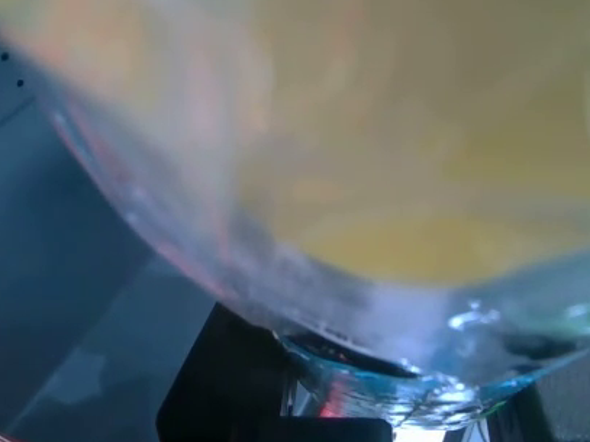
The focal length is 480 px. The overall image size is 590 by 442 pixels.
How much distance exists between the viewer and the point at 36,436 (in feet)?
0.843

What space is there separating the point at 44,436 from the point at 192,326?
89mm

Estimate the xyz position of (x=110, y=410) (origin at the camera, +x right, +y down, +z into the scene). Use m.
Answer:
(-0.097, 0.101, 0.268)

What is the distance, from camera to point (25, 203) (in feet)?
1.054

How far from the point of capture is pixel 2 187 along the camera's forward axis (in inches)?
12.78

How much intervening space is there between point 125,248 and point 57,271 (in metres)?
0.039

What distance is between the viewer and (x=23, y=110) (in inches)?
13.94

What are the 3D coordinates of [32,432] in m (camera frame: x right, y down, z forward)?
(-0.131, 0.107, 0.257)

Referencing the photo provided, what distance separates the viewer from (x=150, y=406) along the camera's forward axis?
0.273 metres

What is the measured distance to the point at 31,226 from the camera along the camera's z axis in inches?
12.35

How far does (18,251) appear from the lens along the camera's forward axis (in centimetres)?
30.4

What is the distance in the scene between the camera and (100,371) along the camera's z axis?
10.80 inches

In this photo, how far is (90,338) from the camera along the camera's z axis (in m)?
0.282

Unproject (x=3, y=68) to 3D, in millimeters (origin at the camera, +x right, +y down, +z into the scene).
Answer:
(-186, -98, 329)

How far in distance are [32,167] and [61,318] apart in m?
0.111
